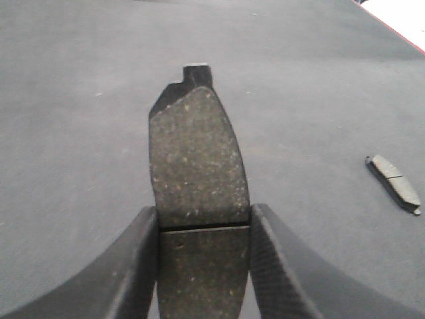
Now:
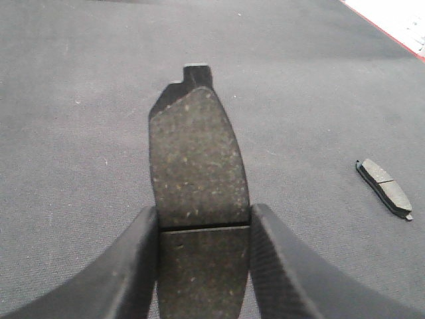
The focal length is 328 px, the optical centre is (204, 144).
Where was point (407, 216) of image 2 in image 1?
[415, 211]
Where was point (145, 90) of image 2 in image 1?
[162, 84]
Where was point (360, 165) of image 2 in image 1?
[370, 161]
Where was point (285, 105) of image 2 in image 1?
[297, 102]
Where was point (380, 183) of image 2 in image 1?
[389, 178]
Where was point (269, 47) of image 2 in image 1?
[284, 46]
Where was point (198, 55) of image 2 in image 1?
[213, 52]
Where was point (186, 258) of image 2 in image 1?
moved
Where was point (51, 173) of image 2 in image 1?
[74, 158]
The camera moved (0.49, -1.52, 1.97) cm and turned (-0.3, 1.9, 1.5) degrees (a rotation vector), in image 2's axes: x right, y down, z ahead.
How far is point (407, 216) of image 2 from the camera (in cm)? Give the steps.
In image 1: (415, 211)
Lens distortion: small
Without the rotation = (415, 211) rotated by (0.3, -1.9, -1.5) degrees = (401, 203)
Disparity in y = 203 - 216 = -13 px
Pixels from centre = 203 - 144 = 59 px
Depth = (focal length * move down - pixels from centre * move ahead) / disparity = (328 * (-1.52) - 59 * 1.97) / (-13) = (-498.56 - 116.23) / (-13) = -614.79 / (-13) = 47.3 cm
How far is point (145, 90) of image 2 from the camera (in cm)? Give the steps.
In image 1: (162, 84)
Lens distortion: small
Without the rotation = (162, 84) rotated by (0.3, -1.9, -1.5) degrees = (149, 83)
Disparity in y = 83 - 90 = -7 px, too small to triangulate
Depth by eye: about 58.9 cm
